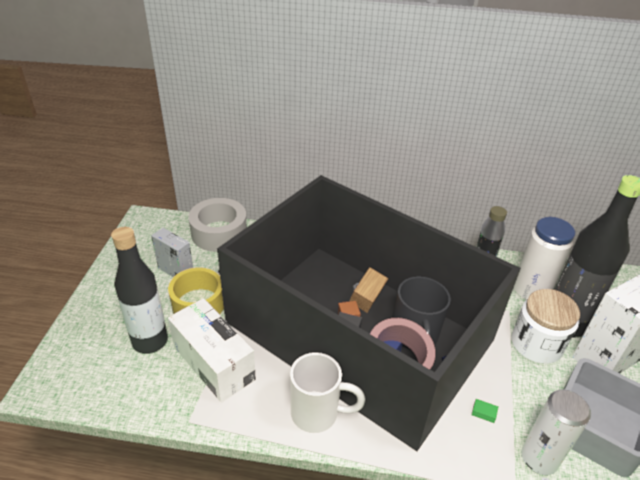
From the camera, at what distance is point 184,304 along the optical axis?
0.931m

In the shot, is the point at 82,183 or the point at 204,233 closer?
the point at 204,233

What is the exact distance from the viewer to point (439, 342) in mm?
944

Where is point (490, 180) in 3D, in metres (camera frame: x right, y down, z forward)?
(0.403, -0.140, 1.326)

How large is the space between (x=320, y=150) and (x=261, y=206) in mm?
242

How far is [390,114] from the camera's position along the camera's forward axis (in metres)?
1.254

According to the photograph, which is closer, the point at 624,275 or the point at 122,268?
the point at 122,268

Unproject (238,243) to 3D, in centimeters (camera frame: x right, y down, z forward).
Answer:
(-12.7, 0.5, 87.8)

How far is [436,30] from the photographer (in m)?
1.121

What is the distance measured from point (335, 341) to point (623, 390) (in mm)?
450

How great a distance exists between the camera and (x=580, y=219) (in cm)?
136.0

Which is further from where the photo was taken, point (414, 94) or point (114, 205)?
point (114, 205)

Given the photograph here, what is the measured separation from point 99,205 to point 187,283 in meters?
1.768

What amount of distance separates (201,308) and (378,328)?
0.280 m

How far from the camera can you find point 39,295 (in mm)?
2144

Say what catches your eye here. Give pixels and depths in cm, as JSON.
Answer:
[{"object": "mug", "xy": [422, 300], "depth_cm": 96.3}]

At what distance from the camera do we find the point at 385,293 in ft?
3.365

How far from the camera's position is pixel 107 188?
2.676m
